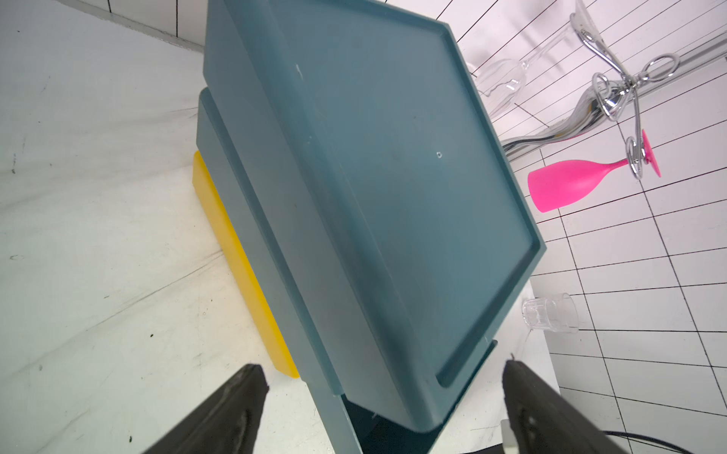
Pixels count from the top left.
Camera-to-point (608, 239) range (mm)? It's 598 millimetres away.
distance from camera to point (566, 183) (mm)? About 448 millimetres from the camera.
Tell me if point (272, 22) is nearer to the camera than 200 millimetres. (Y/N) Y
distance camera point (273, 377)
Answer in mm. It's 269 millimetres away.
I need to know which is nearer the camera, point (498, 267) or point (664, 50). Point (498, 267) is nearer.
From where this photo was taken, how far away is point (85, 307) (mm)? About 203 millimetres.
